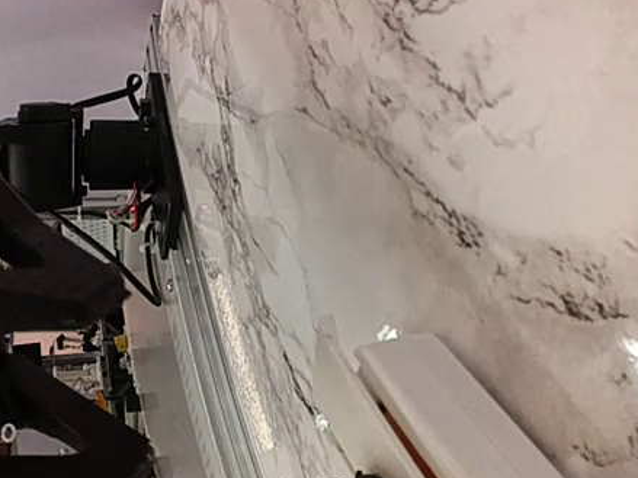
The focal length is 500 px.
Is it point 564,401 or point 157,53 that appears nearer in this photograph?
point 564,401

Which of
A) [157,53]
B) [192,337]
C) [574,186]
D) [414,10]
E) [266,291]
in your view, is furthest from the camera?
[157,53]

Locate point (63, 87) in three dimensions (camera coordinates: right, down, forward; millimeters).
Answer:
(-337, -198, 581)

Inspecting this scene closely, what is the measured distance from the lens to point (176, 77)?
384 mm

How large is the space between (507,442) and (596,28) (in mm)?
73

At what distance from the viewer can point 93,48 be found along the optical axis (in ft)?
1.802

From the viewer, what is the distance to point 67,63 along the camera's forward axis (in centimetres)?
55.2

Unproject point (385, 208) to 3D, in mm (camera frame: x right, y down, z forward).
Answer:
(17, -8, 129)

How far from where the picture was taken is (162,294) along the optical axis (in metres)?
0.447

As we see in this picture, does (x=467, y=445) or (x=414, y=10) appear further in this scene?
(x=414, y=10)

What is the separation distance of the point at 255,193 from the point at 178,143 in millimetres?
181

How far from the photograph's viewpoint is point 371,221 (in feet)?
0.444

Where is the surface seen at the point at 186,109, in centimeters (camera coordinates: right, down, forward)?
(-9.5, -9.2, 34.2)

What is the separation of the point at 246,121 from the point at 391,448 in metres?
0.176

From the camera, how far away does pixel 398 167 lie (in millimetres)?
123

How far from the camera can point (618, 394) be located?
0.227 ft

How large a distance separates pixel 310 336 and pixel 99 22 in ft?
1.717

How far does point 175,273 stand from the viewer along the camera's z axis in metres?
0.389

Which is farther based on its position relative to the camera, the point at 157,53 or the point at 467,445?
the point at 157,53

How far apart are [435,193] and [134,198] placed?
363 mm

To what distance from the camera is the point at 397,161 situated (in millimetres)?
123

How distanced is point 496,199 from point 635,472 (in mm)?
57

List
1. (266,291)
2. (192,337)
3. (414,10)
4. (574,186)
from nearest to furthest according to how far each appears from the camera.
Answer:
(574,186)
(414,10)
(266,291)
(192,337)
